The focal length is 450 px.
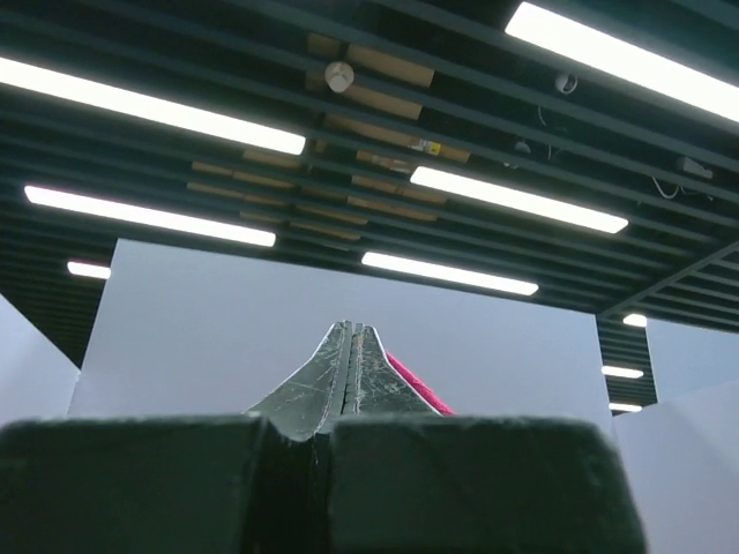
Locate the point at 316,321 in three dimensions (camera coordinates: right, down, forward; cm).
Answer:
(-12.7, 8.6, 103.0)

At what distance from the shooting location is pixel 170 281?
0.952 metres

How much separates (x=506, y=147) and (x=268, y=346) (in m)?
1.621

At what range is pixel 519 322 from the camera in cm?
119.8

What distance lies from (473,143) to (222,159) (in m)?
1.200

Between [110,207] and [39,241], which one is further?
[39,241]

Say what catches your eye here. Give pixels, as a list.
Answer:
- t-shirt (416,386)

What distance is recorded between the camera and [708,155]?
2.043 metres

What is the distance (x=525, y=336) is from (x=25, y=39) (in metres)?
2.147

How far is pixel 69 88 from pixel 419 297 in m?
1.739

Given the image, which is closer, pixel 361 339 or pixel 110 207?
pixel 361 339

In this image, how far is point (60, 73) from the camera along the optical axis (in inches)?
69.85

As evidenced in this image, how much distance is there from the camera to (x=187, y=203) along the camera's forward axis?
2506 millimetres

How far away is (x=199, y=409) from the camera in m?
0.872

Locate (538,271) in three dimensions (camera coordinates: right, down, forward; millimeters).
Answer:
(1032, -73, 2803)

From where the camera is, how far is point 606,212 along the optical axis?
92.81 inches

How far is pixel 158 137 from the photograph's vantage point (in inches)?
84.02

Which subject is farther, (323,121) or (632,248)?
(632,248)
